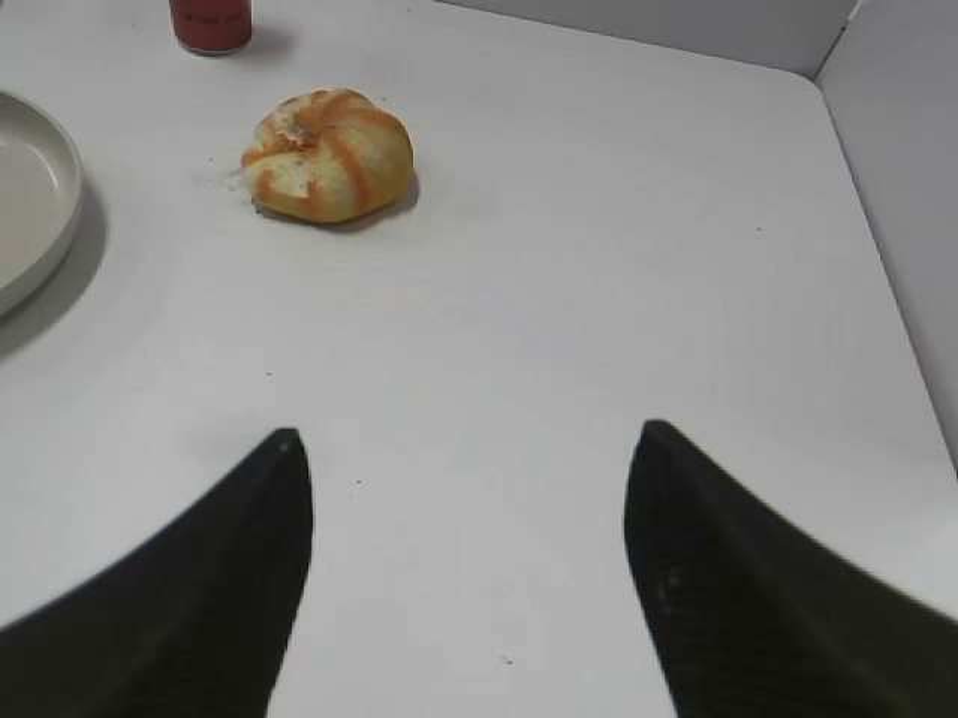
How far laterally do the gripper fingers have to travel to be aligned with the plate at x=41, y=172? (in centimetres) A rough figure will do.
Left by 23 centimetres.

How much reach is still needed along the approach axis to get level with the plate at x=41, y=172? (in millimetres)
307 millimetres.

